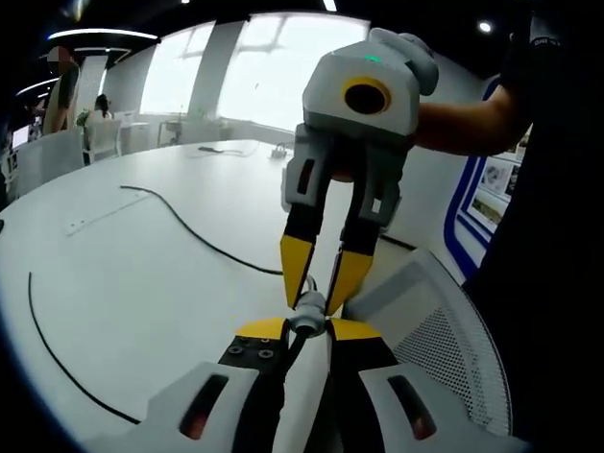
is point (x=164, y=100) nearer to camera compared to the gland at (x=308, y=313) No.
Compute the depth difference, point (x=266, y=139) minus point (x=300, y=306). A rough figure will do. 2.43 metres.
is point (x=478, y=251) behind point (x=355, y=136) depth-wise Yes.
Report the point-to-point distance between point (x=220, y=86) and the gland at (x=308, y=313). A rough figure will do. 3.38 metres.
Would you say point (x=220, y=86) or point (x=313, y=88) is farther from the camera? Point (x=220, y=86).
